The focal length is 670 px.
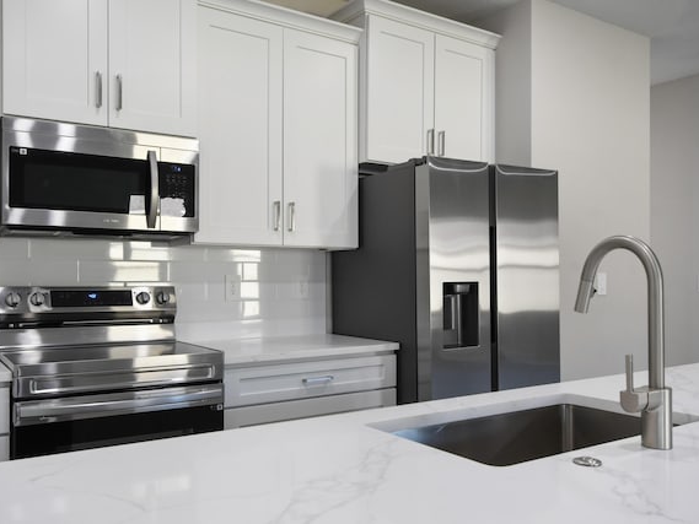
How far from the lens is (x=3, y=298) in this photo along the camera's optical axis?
8.32 feet

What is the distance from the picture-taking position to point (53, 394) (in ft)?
6.95

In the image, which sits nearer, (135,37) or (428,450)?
(428,450)

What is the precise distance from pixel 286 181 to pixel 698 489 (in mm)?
2298

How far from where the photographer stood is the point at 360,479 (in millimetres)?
1015

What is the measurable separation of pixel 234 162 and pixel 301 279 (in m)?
0.77

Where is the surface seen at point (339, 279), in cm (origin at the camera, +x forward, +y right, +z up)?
(341, -5, -9)

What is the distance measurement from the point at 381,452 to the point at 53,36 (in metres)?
2.02

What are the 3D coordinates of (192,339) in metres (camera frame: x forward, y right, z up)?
(3.01, -0.71, -0.35)

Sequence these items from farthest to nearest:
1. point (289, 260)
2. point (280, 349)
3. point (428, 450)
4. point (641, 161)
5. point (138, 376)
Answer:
point (641, 161) > point (289, 260) > point (280, 349) > point (138, 376) > point (428, 450)

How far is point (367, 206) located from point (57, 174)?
55.0 inches

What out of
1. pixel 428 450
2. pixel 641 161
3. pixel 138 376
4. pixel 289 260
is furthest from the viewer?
pixel 641 161

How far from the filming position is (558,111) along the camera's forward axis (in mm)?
3718

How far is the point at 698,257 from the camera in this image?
4896 millimetres

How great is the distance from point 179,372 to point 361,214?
49.7 inches

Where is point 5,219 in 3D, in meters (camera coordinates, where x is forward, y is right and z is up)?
(2.30, -1.19, 0.15)

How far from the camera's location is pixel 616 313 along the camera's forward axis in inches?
156

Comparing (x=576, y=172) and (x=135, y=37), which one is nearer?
(x=135, y=37)

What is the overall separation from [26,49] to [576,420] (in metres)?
2.17

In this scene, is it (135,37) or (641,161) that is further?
(641,161)

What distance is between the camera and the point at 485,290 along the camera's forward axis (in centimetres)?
305

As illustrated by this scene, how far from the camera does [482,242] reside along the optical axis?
9.98 ft

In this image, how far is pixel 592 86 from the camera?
3902 millimetres
